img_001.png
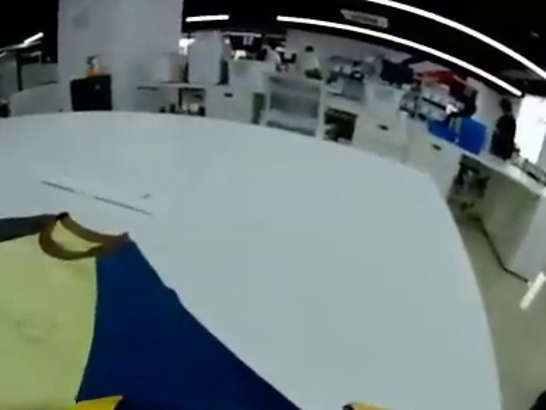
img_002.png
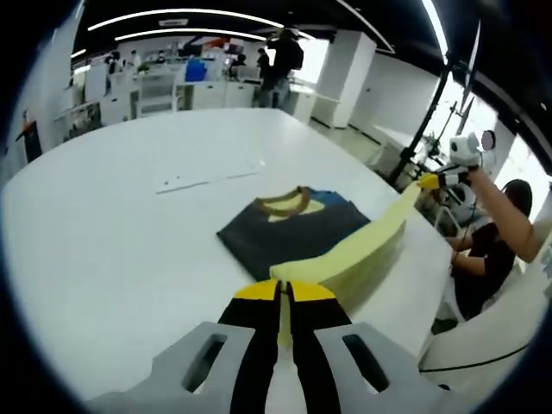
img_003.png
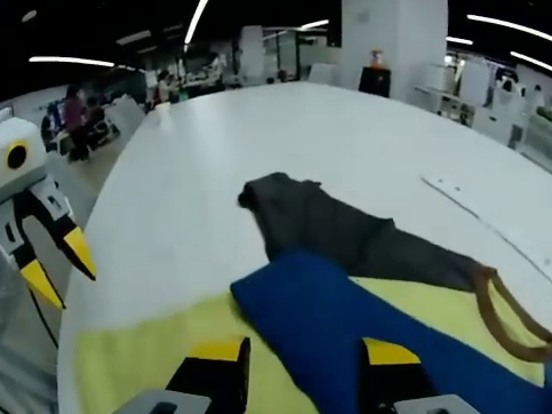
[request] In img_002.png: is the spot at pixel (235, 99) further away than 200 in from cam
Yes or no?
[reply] No
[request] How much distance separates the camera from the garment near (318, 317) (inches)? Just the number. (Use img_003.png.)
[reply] 6.7
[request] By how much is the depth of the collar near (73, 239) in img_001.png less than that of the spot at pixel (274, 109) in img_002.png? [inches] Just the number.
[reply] 28.6
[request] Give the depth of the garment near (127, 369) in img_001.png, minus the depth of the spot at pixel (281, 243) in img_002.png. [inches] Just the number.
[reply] -5.9
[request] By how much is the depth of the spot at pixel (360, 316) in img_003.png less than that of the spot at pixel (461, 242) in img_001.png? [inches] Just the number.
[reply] 10.8
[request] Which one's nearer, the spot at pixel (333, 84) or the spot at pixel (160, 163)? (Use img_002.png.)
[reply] spot at pixel (160, 163)
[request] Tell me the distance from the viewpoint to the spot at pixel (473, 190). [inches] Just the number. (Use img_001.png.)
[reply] 114.8
